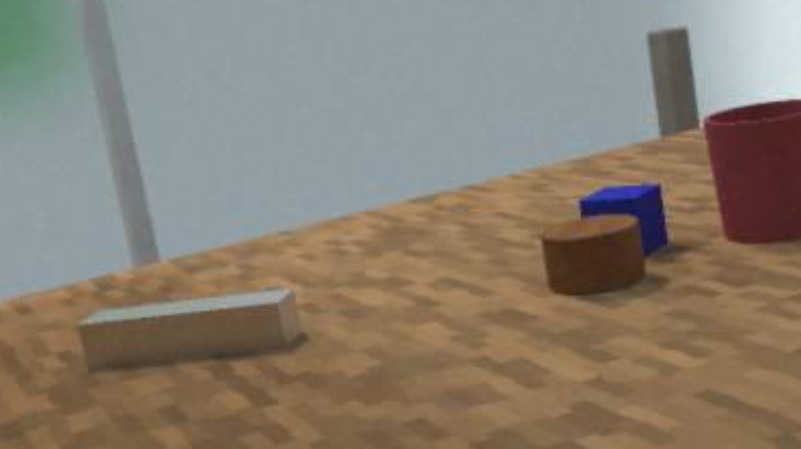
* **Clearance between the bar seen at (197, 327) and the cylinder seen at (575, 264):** 121 millimeters
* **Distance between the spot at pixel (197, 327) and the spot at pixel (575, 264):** 181 millimeters
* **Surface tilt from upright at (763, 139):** 3 degrees
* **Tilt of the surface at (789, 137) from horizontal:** 87 degrees
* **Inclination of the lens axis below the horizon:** 11 degrees
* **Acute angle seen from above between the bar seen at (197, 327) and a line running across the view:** 14 degrees
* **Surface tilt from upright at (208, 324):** 0 degrees
